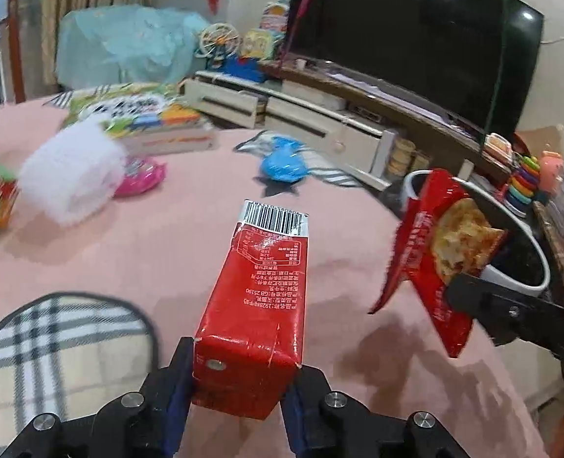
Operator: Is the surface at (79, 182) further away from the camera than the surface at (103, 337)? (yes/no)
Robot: yes
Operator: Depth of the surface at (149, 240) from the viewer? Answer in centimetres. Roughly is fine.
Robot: 19
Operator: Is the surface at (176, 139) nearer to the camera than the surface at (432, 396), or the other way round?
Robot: surface at (432, 396)
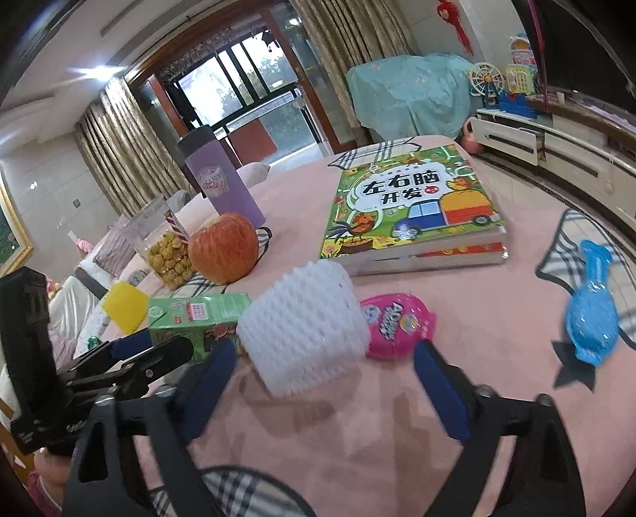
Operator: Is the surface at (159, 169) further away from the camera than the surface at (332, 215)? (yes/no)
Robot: yes
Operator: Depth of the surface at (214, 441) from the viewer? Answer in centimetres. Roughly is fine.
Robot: 14
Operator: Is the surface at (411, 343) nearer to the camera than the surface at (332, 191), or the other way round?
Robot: surface at (411, 343)
